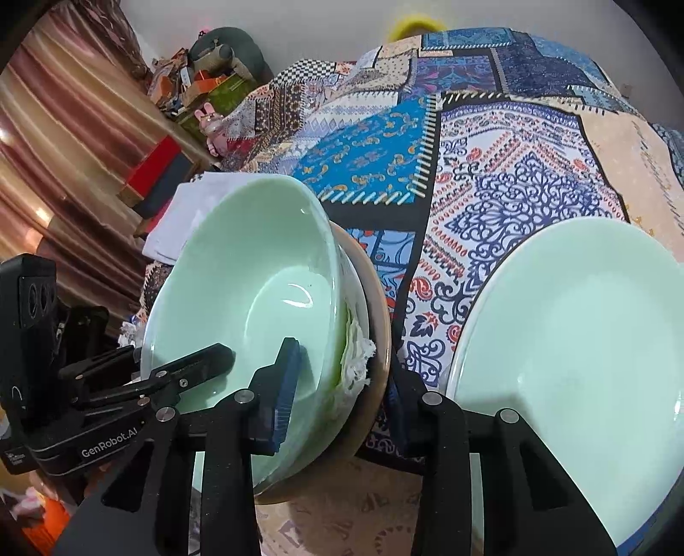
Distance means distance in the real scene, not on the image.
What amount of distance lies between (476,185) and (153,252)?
0.738 metres

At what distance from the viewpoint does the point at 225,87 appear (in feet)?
3.429

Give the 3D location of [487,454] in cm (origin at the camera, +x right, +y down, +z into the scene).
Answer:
(4.7, 5.3, 5.9)

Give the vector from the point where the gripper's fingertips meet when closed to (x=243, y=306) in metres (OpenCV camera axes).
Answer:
(-0.060, -0.022, 0.034)

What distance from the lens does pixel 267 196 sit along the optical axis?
12.7cm

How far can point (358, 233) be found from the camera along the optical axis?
7.86 inches

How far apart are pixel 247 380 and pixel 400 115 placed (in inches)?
12.25

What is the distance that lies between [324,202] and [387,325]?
0.532 feet

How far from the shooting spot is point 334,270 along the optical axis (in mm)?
87

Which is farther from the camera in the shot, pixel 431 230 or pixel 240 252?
pixel 431 230

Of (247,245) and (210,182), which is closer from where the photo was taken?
(247,245)

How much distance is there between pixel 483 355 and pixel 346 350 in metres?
0.065

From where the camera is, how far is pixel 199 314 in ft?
0.516

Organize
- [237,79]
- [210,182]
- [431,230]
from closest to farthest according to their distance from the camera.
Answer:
[431,230] → [210,182] → [237,79]

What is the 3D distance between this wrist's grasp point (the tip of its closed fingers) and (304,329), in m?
0.022

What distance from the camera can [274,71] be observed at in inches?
47.88

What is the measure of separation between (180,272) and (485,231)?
0.650 ft

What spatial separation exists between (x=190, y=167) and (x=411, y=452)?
1112mm

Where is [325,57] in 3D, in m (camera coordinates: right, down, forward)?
(-0.051, -1.297, 1.097)

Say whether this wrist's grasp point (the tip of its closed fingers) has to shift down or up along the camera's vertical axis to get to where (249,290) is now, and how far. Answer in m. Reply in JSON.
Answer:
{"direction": "up", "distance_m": 0.033}

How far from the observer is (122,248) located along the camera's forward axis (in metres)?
1.164

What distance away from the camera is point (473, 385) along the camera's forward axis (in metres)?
0.097

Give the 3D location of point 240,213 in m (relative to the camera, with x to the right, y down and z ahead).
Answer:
(-0.053, -0.040, 0.139)

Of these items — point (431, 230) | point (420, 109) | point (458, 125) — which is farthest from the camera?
point (420, 109)

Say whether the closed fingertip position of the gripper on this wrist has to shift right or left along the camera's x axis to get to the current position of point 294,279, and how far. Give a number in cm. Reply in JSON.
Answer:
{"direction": "left", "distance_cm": 2.4}

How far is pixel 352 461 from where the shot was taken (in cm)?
12.1

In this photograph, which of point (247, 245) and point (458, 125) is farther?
point (458, 125)
